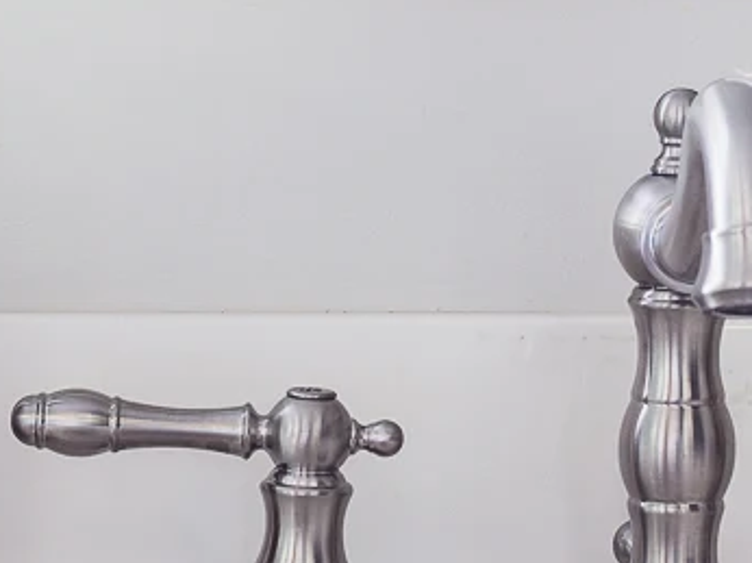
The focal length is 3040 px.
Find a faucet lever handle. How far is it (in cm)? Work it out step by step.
Location: (205, 427)
Edge pixels: (9, 422), (400, 435)
Size in the image = √((400 − 9)² + (435 − 422)²) = 391 px
Actual size ≈ 10.4 cm
Distance from the camera = focal length × actual size / size in the image = 3040 × 10.4 / 391 = 80.9 cm
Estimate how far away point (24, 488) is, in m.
0.878
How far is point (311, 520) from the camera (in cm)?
80.9
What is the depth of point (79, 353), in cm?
87.9
